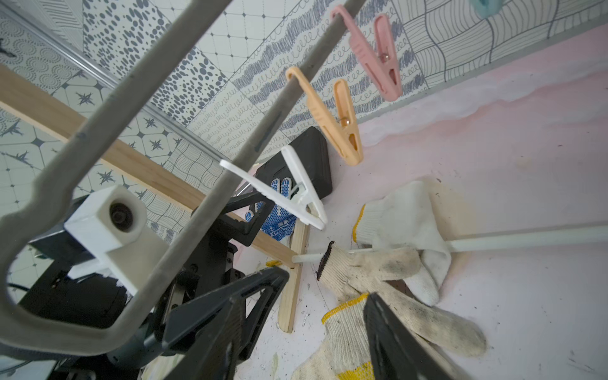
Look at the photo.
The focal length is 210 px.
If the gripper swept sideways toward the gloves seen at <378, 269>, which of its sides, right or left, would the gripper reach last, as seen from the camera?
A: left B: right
B
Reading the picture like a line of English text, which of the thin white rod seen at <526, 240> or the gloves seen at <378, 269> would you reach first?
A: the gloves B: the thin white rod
A
